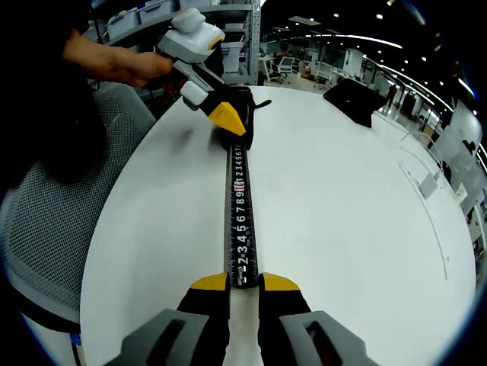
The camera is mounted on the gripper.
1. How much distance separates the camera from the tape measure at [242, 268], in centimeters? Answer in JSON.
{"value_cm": 11.3}
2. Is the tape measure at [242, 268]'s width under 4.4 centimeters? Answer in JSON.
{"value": true}
